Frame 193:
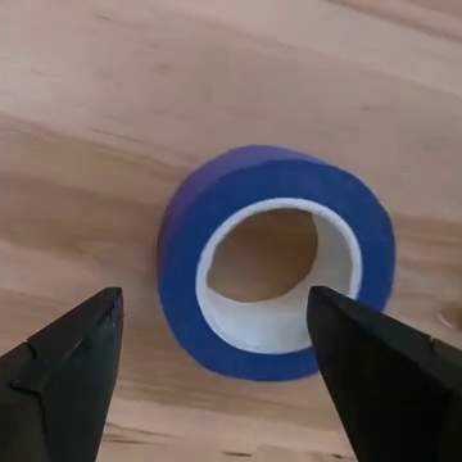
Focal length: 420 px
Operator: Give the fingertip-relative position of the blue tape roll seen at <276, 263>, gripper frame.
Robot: 0.018m right, 0.002m up and 0.020m forward
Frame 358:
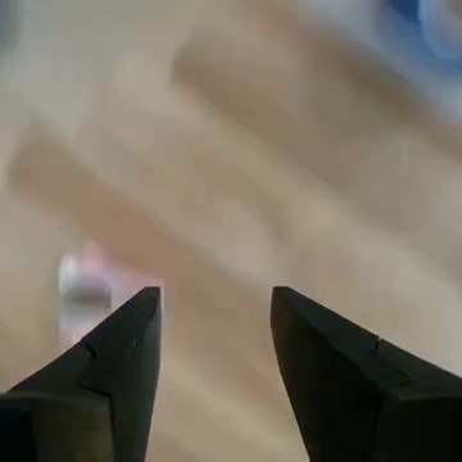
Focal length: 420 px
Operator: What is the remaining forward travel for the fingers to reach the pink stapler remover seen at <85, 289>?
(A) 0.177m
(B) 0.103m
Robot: (B)
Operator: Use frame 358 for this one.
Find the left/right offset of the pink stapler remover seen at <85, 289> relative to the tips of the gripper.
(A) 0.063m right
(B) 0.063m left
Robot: (B)
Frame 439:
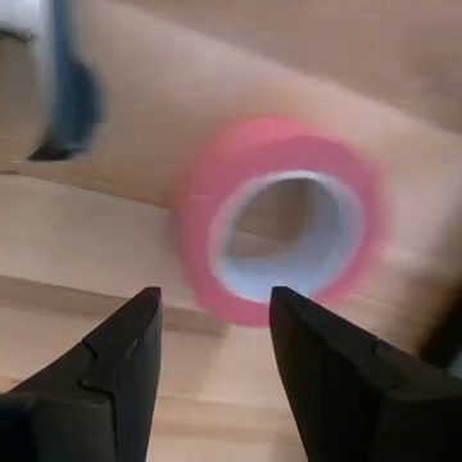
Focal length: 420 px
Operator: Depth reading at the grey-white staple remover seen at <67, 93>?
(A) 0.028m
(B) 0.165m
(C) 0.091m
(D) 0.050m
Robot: (C)
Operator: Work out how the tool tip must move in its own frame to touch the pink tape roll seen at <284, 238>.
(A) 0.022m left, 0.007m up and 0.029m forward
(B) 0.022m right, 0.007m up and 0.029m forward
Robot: (B)
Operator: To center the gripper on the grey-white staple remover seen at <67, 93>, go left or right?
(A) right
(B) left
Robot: (B)
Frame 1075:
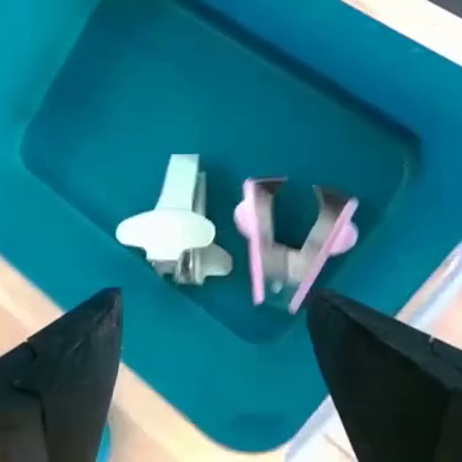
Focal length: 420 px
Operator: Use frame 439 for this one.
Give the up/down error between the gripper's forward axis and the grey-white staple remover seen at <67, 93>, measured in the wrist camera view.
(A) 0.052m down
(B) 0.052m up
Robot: (B)
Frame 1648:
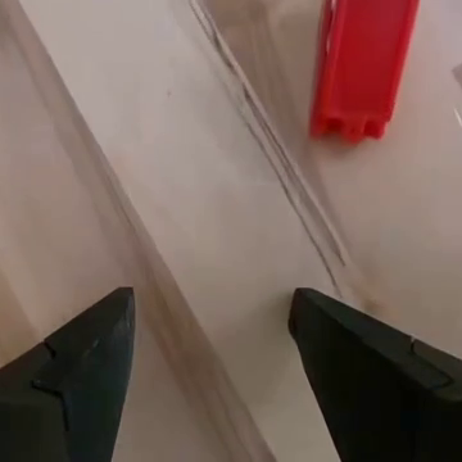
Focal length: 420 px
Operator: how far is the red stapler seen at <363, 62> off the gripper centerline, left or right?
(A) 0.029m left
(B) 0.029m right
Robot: (B)
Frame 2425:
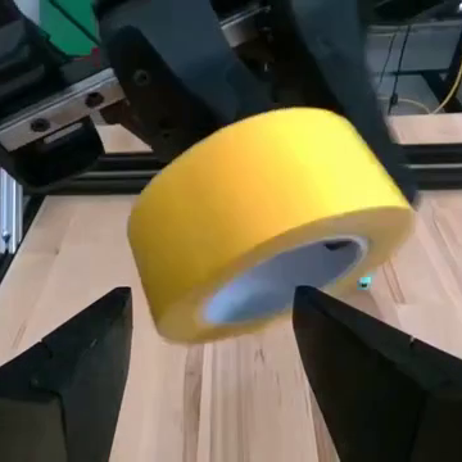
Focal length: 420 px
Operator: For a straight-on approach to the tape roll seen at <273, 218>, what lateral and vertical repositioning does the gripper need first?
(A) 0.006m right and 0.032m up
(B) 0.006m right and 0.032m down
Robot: (A)
